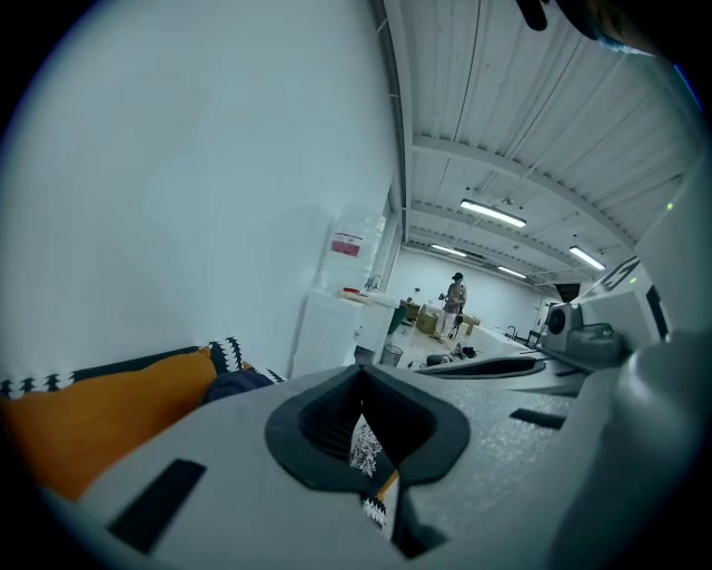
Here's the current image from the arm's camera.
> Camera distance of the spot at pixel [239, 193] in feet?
1.3ft
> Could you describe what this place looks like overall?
It is a wide fisheye view of a room with plain white walls and a ribbed, pale ceiling. Grey equipment with dark openings fills the foreground, with an orange cushion off to the left. Farther back, a person in a dark hat stands among assorted items.
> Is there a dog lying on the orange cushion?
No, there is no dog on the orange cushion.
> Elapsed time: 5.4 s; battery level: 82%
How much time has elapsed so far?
5.4 seconds
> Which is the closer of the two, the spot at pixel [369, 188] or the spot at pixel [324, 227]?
the spot at pixel [324, 227]
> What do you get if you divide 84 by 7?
Dividing 84 by 7 gives 12.
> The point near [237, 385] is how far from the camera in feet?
0.9ft
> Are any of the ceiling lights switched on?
Yes, several long ceiling lights are glowing.
